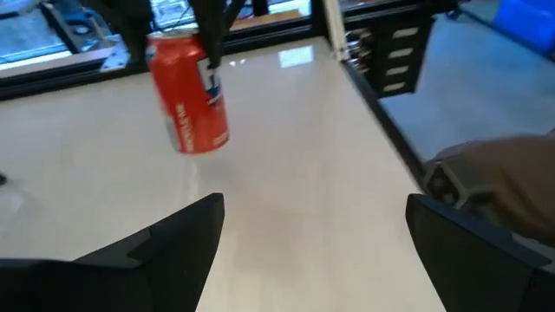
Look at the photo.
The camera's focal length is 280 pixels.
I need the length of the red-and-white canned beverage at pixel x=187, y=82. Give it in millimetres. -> 116 mm
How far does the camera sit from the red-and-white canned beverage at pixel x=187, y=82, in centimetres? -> 25.1 cm
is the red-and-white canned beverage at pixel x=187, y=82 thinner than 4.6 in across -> Yes
